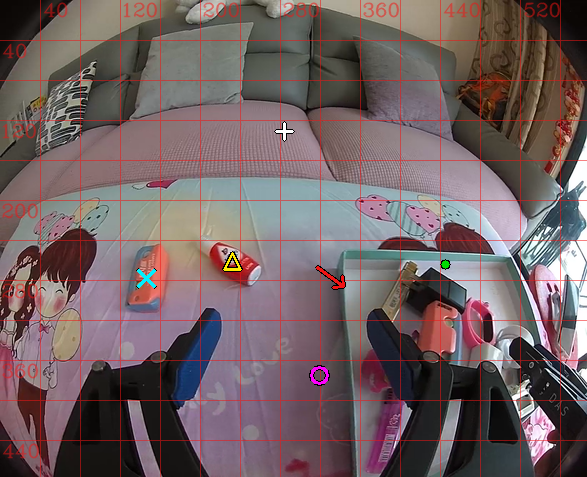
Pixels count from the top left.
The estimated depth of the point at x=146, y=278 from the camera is 18 cm.
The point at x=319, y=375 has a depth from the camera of 16 cm.
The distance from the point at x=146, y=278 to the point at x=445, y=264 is 33 cm.
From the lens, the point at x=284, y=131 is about 47 cm away.
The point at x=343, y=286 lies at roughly 19 cm from the camera.
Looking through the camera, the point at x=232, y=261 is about 21 cm away.
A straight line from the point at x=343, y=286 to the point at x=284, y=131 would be 42 cm long.
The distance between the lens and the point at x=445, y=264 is 23 cm.
